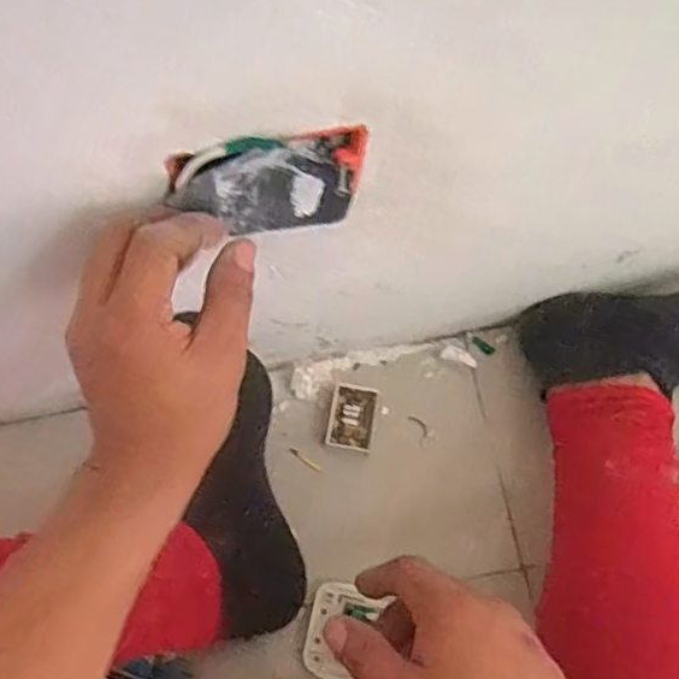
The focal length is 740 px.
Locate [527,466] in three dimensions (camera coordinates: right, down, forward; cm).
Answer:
(15.5, 10.5, 61.6)

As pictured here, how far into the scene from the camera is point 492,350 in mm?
658

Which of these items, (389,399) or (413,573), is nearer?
(413,573)

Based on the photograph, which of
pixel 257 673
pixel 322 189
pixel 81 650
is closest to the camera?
pixel 81 650

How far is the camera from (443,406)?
2.080 feet

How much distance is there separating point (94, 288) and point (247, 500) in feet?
0.818

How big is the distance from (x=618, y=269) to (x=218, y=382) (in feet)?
1.242

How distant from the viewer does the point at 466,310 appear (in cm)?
61.9

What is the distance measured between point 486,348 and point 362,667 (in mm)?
350

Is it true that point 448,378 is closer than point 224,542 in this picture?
No

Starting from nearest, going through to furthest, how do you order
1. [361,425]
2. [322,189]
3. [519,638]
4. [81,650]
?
[81,650], [519,638], [322,189], [361,425]

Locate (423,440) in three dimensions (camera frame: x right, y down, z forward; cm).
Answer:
(7.0, 8.4, 62.2)

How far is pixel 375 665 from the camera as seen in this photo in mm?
364

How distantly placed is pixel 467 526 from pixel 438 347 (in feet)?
0.502

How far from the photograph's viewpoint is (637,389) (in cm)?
55.1

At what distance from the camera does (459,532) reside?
0.596 meters

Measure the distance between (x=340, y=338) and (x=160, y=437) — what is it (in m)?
0.286

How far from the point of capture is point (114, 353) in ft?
1.093

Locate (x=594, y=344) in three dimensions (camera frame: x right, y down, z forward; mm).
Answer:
(217, 5, 639)

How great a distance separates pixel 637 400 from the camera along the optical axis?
0.545 meters

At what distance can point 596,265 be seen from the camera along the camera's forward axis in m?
0.591

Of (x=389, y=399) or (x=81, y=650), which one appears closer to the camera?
(x=81, y=650)

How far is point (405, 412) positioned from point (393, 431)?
0.020 metres
